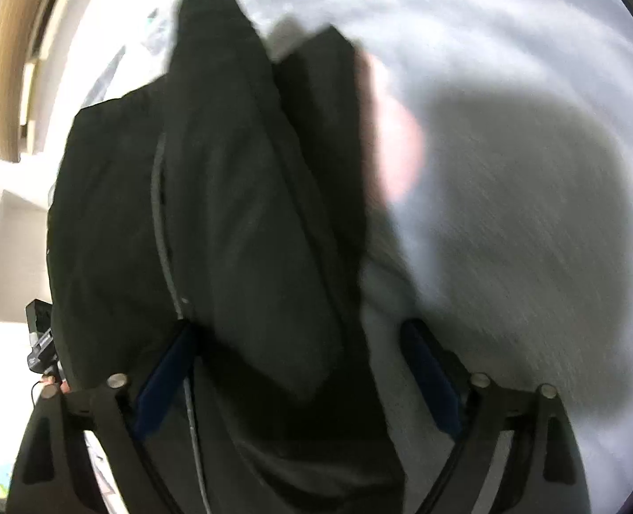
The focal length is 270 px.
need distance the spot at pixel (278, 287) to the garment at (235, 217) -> 3.1 cm
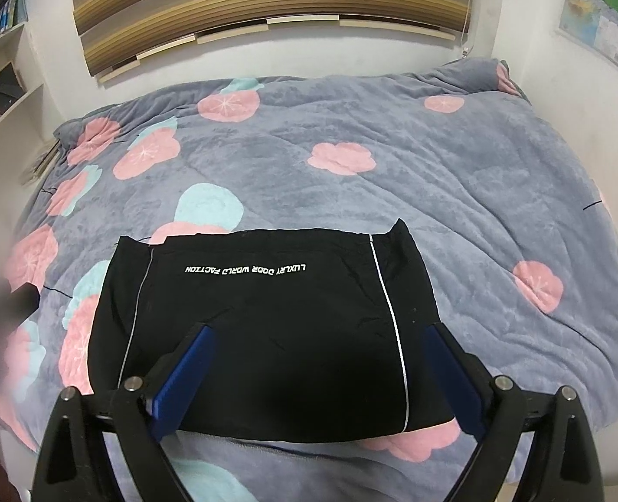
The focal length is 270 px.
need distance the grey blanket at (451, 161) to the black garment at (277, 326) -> 52.5 cm
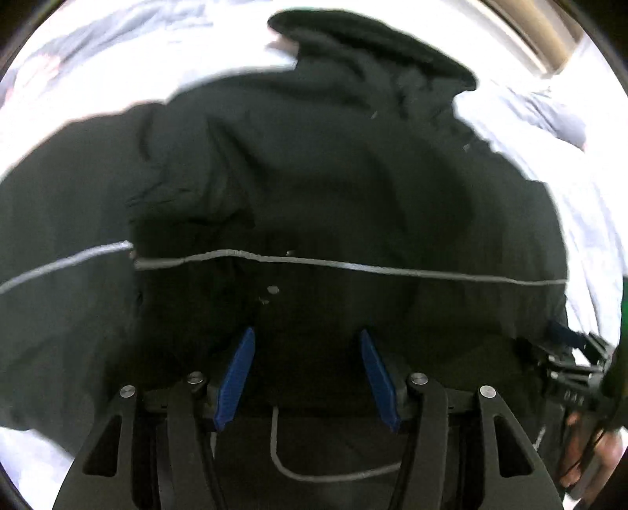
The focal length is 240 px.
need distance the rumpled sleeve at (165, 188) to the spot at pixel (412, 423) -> 16.3 cm
